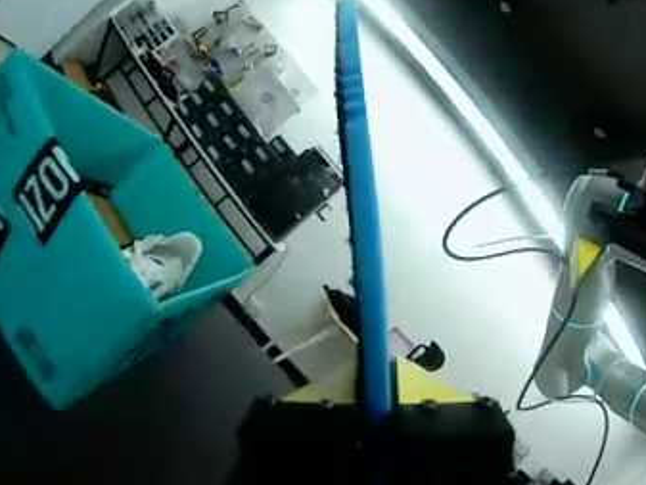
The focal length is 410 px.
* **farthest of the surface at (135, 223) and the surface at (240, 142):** the surface at (240, 142)
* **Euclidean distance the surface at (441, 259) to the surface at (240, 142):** 178 cm
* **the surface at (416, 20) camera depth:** 273 cm
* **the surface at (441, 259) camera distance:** 311 cm
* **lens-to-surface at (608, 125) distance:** 256 cm
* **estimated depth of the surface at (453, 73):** 274 cm
